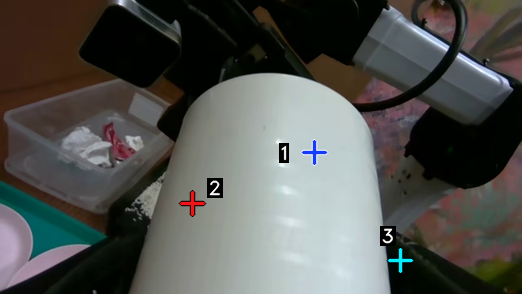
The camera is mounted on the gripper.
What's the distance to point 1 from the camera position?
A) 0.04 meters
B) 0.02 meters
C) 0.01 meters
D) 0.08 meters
D
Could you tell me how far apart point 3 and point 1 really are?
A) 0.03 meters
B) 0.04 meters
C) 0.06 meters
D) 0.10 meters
B
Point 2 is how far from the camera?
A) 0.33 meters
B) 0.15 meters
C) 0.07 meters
C
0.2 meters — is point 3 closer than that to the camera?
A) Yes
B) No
A
